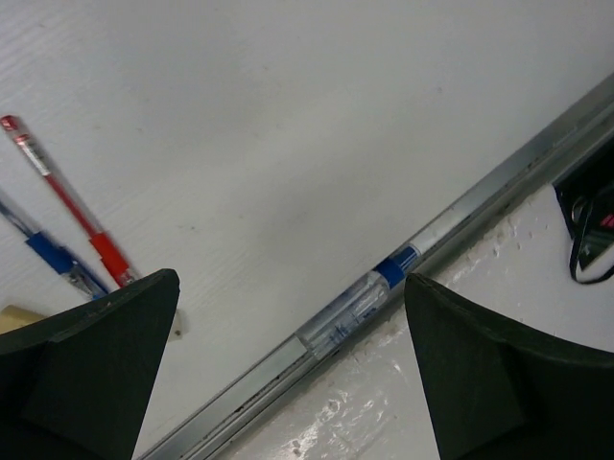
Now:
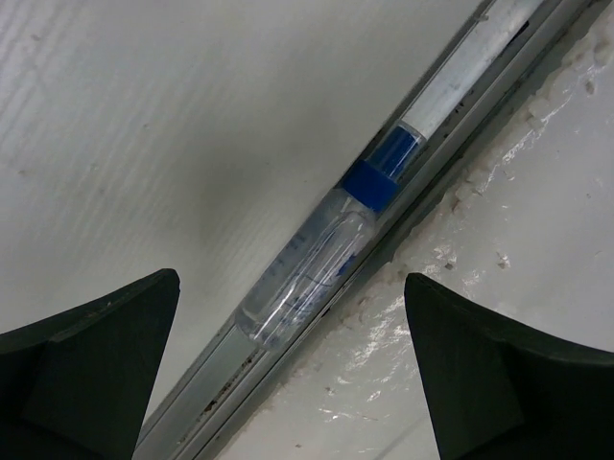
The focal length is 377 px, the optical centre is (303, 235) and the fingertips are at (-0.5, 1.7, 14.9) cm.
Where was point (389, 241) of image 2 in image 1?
[390, 308]
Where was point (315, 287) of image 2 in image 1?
[352, 320]
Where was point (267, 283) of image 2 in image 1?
[325, 313]
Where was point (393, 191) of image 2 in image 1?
[401, 276]
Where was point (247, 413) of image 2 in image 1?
[261, 422]
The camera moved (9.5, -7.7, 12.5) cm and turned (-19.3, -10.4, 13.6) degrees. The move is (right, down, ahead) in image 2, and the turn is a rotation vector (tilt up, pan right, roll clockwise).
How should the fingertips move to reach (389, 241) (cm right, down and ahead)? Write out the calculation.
Match in image 1: (390, 308)
Lens distortion: small
With the camera's turn undone = (390, 308) rotated by (19.3, 10.4, -13.6) degrees = (467, 148)
Disparity in y = 148 - 241 = -93 px
Pixels from centre = 148 - 235 = -87 px
Depth = (focal length * move down - pixels from centre * move ahead) / disparity = (377 * (-7.7) - (-87) * 12.5) / (-93) = (-2902.9 - (-1087.5)) / (-93) = -1815.4 / (-93) = 19.5 cm
Right of the camera = (x - centre x) * depth / focal length = (389 - 303) * 19.5 / 377 = 4.4 cm
Down from the camera = (y - centre y) * depth / focal length = (241 - 235) * 19.5 / 377 = 0.3 cm
From the fingertips = (right, down, depth) - fingertips = (4.4, 0.3, 19.5) - (-0.5, 1.7, 14.9) = (4.9, -1.4, 4.6) cm
Would closing now pinch that exact spot? no
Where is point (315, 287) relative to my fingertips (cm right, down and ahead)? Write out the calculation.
Match in image 1: (352, 320)
Lens distortion: small
With the camera's turn undone = (352, 320) rotated by (19.3, 10.4, -13.6) degrees = (427, 170)
Disparity in y = 170 - 287 = -117 px
Pixels from centre = 170 - 235 = -65 px
Depth = (focal length * move down - pixels from centre * move ahead) / disparity = (377 * (-7.7) - (-65) * 12.5) / (-117) = (-2902.9 - (-812.5)) / (-117) = -2090.4 / (-117) = 17.9 cm
Right of the camera = (x - centre x) * depth / focal length = (315 - 303) * 17.9 / 377 = 0.6 cm
Down from the camera = (y - centre y) * depth / focal length = (287 - 235) * 17.9 / 377 = 2.5 cm
From the fingertips = (right, down, depth) - fingertips = (0.6, 2.5, 17.9) - (-0.5, 1.7, 14.9) = (1.1, 0.8, 3.0) cm
Would closing now pinch that exact spot? no
